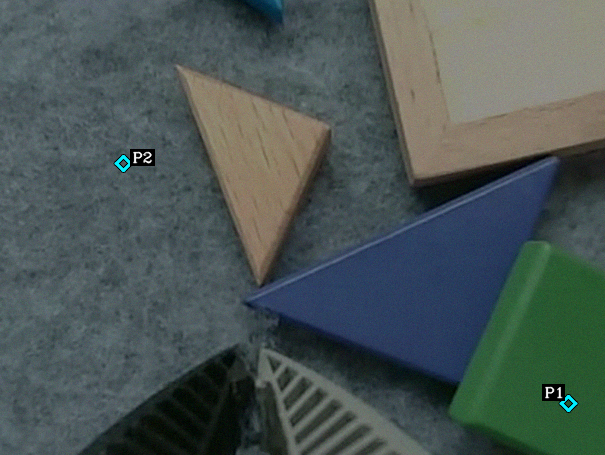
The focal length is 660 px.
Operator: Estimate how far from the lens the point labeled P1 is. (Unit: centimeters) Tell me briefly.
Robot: 11.8 centimetres from the camera.
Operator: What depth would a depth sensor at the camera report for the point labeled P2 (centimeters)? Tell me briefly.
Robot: Roughly 14.2 centimetres from the viewpoint.
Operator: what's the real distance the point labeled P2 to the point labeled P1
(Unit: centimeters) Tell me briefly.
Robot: Estimated: 10.0 centimetres.
